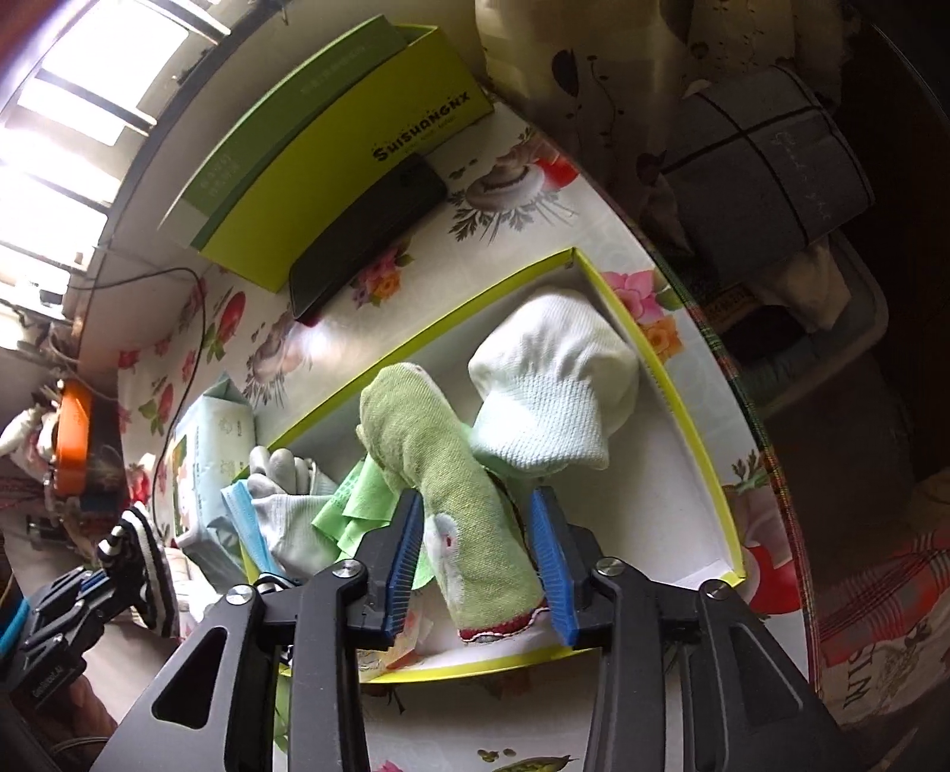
[request] How far is the box from me, looking through this camera? Report lengths in m. A rough figure will do.
[reply] 0.11
[request] How far is the green sock at (452, 470) from me, looking through this camera? Report lengths in m. A rough figure will do.
[reply] 0.13
[request] How far is the white sock at (553, 380) from me, looking through this camera? Report lengths in m. A rough figure will do.
[reply] 0.13
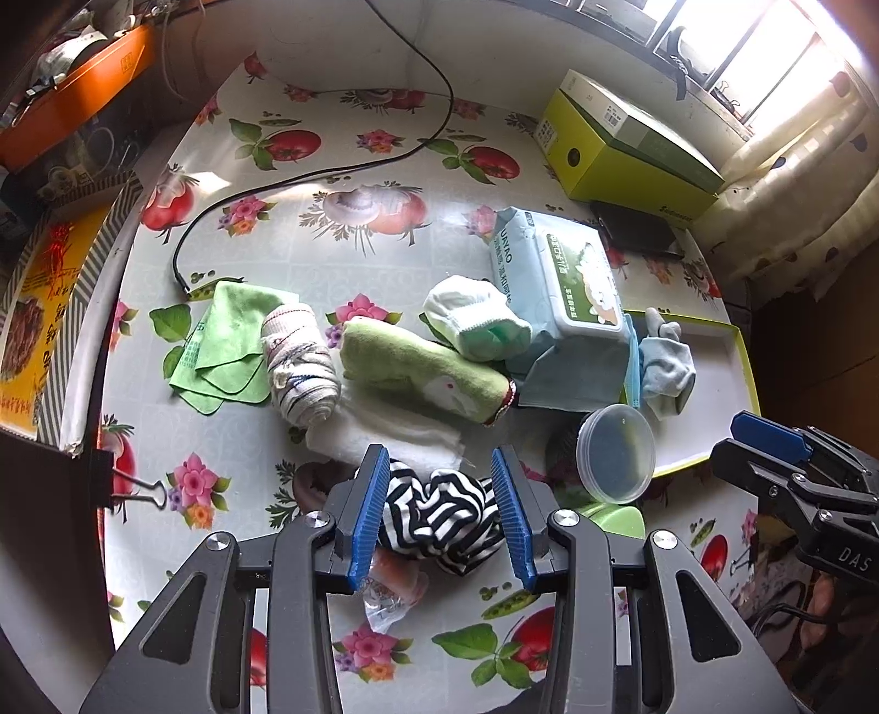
[request] How far is the black-and-white striped sock at (439, 519) from me, looking through this camera? Report lengths in m. A rough figure will do.
[reply] 0.18
[request] How far is the pale green sock at (474, 318) from me, looking through this camera? Report lengths in m. A rough figure will do.
[reply] 0.21
[request] How far is the green cloth at (231, 341) from me, looking through this camera? Report lengths in m. A rough figure will do.
[reply] 0.23
